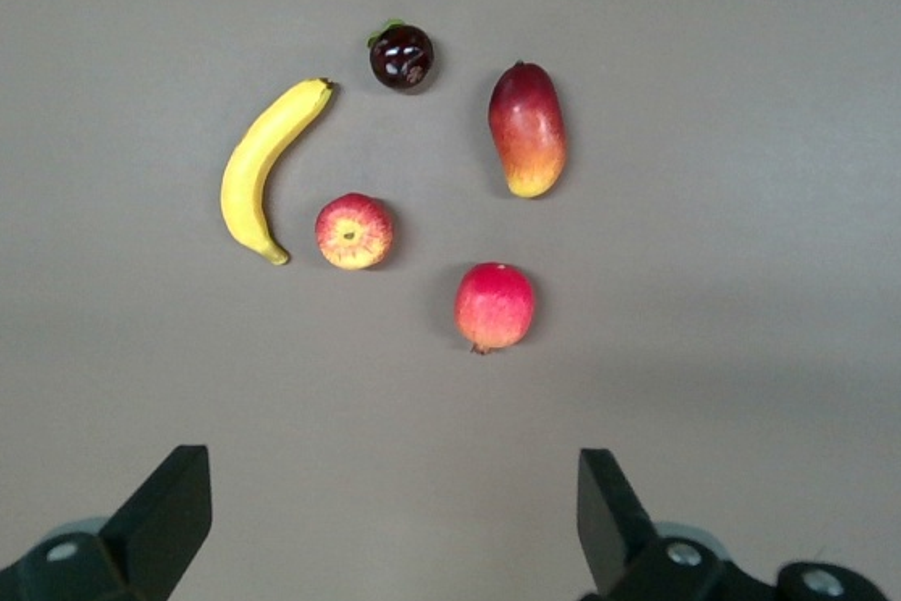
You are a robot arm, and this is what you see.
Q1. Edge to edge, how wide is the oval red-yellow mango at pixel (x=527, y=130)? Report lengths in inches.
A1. 2.6

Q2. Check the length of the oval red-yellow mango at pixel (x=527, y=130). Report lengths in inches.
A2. 4.6

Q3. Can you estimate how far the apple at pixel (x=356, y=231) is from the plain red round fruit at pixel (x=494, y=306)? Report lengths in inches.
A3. 5.7

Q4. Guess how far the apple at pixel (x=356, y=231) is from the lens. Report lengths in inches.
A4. 22.8

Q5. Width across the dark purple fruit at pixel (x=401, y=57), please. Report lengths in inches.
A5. 2.4

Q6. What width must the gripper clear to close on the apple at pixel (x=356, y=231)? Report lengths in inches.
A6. 2.8

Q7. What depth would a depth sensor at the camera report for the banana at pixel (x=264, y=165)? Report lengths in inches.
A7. 24.2

